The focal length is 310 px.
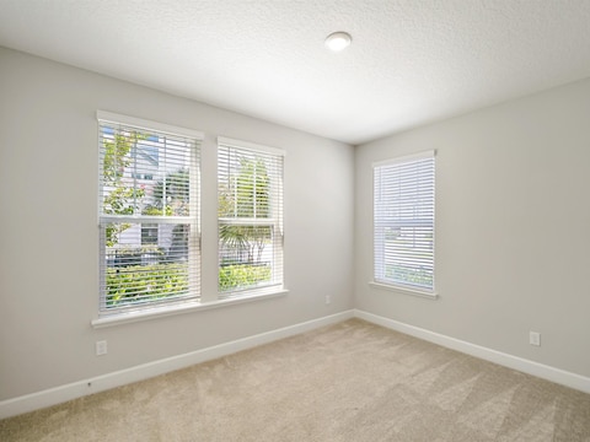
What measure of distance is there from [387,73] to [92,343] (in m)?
3.19

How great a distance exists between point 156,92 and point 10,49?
98 cm

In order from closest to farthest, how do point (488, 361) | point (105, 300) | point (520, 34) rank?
point (520, 34), point (105, 300), point (488, 361)

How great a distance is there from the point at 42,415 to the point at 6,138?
196cm

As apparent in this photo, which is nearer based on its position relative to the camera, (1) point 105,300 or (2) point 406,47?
(2) point 406,47

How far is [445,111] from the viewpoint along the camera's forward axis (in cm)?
328

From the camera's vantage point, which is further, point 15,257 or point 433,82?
point 433,82

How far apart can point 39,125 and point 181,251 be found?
1444 millimetres

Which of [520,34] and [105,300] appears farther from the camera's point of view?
[105,300]

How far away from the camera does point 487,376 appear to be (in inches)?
110

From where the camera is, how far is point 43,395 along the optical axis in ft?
7.52

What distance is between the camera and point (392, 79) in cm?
261

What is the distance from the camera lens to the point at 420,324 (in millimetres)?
3731

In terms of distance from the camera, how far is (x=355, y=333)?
3887 millimetres

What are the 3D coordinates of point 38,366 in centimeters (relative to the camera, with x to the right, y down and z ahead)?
(-187, 106, 229)

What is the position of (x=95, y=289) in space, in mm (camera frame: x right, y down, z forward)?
(-1598, 545, 2513)

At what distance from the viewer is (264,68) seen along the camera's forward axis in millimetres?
2443

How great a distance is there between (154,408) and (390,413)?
1727 mm

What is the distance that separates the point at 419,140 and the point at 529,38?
1759 millimetres

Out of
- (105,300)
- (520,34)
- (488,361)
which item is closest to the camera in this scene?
(520,34)

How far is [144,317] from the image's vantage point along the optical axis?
2.72m

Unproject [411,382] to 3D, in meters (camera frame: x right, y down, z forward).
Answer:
(1.00, 1.39, 2.70)

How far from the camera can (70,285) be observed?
7.94 feet
